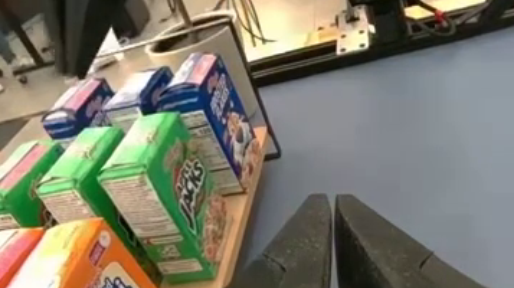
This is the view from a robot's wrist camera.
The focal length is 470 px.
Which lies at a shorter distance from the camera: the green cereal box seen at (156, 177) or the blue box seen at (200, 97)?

The green cereal box.

